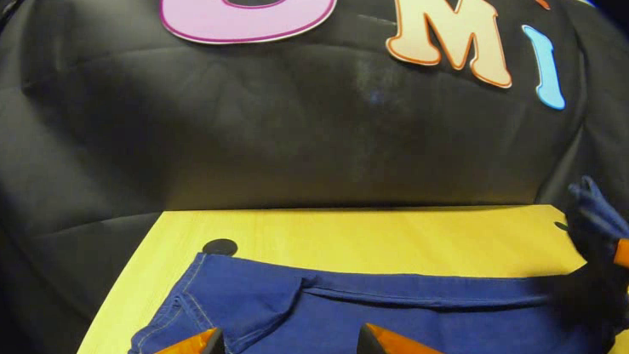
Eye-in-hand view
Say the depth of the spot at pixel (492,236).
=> 45.2 cm
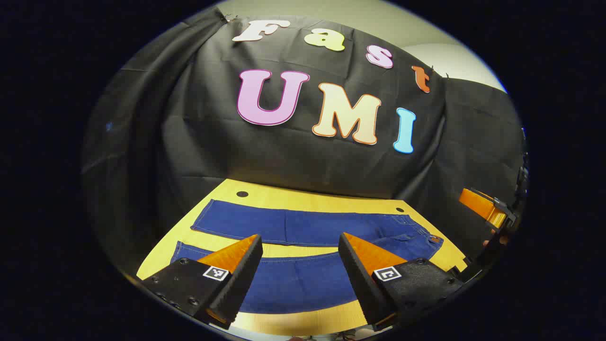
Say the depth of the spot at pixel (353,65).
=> 52.7 cm
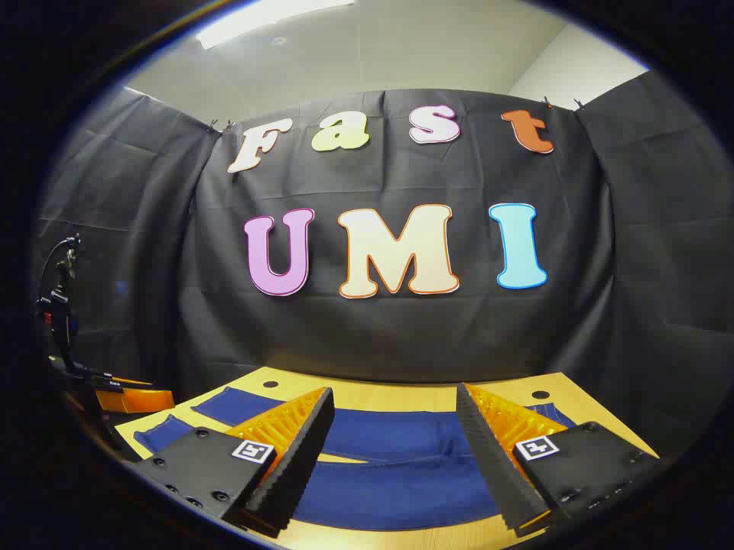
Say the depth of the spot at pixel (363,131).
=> 83.4 cm
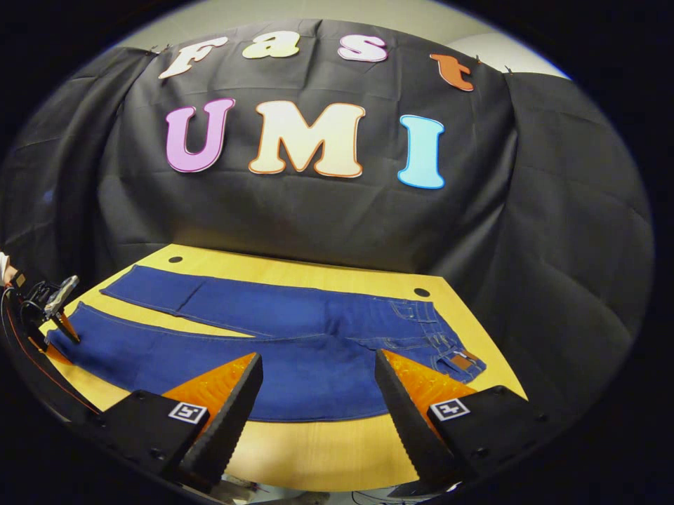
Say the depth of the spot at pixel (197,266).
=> 64.1 cm
